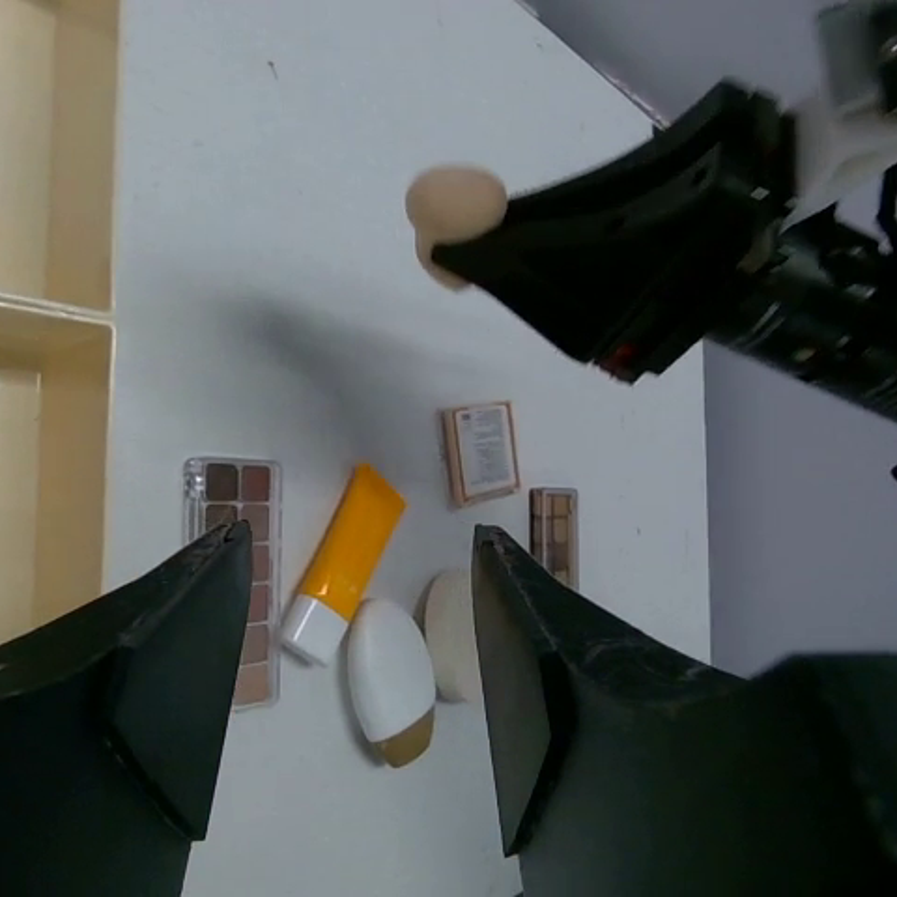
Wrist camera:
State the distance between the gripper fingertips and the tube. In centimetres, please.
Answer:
That's about 26.3 centimetres.
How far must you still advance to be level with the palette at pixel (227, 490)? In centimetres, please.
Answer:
About 14.4 centimetres, forward only.
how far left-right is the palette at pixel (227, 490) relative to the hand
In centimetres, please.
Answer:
Just about 7.8 centimetres left.
